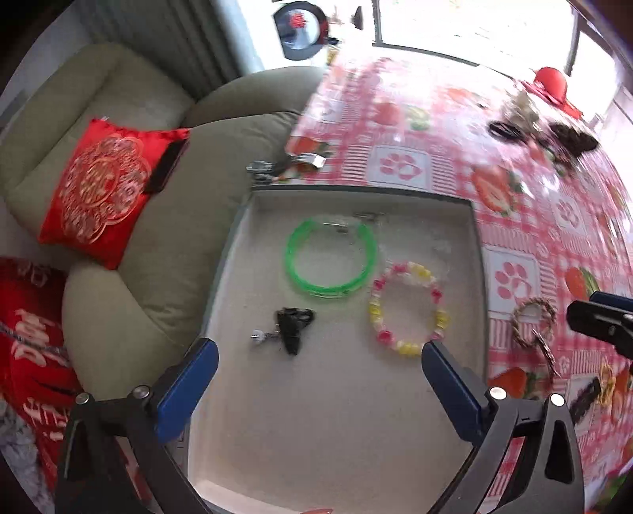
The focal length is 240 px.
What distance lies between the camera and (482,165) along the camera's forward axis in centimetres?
23.7

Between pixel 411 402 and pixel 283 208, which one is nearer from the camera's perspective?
pixel 411 402

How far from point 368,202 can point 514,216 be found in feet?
0.572

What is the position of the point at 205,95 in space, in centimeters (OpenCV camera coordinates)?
(-45.2, -69.4, 70.9)

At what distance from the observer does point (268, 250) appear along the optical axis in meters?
0.226

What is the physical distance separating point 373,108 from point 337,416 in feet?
1.299

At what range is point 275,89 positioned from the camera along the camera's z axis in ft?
1.588

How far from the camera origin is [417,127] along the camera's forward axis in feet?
0.913

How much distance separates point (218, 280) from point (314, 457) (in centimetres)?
16.3

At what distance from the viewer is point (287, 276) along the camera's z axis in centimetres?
21.2

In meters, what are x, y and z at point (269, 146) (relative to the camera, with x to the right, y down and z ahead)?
(-0.099, -0.244, 0.434)

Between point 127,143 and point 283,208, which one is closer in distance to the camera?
point 283,208

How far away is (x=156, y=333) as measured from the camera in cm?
33.2

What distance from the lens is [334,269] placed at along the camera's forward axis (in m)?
0.207

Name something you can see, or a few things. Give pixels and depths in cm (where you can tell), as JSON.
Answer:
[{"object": "metal clip", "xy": [285, 166], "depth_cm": 28.0}, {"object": "green bangle", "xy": [330, 255]}, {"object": "pink-and-yellow bead bracelet", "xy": [408, 310]}, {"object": "heart charm", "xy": [439, 247], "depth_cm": 19.9}, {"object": "red cushion", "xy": [103, 190]}, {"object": "small black clip", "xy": [293, 326], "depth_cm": 17.3}]

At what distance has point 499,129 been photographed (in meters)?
0.251

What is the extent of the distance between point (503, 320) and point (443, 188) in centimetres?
15.1

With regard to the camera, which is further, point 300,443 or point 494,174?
point 494,174
